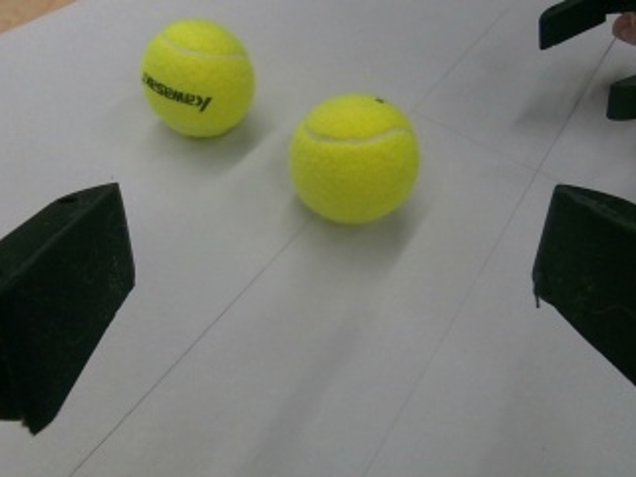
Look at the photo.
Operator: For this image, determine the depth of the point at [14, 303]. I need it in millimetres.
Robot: It's roughly 59 millimetres from the lens.
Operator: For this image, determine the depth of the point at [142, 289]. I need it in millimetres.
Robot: It's roughly 211 millimetres from the lens.
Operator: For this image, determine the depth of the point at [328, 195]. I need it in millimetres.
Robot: It's roughly 206 millimetres from the lens.
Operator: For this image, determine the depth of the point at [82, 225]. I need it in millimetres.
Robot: It's roughly 75 millimetres from the lens.
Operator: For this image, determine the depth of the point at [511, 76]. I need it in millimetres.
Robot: It's roughly 343 millimetres from the lens.
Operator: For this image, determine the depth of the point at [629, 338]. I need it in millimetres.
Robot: It's roughly 73 millimetres from the lens.
